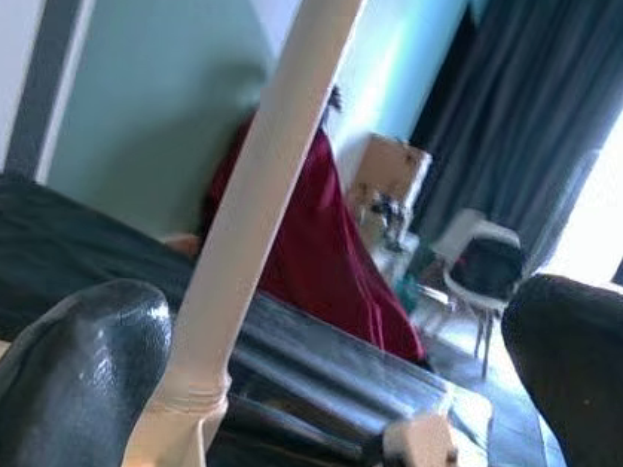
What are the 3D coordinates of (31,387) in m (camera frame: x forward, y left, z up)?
(0.063, 0.030, -0.017)

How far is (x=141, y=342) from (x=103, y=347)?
0.038 feet

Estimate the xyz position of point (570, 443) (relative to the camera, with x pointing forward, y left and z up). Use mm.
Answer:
(83, -36, -29)

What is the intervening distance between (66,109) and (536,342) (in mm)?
1084

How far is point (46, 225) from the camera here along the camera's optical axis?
0.85 meters

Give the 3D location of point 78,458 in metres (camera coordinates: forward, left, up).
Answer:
(0.066, 0.027, -0.026)

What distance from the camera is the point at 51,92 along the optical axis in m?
0.93

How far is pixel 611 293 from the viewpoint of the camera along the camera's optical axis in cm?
8.4

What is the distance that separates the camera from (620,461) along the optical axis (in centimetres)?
7.2

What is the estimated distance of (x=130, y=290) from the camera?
0.303ft

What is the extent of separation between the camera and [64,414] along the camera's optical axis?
0.212ft

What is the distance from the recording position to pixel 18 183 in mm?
936

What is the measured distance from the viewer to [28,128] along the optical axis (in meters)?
0.92

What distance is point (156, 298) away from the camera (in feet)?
0.32
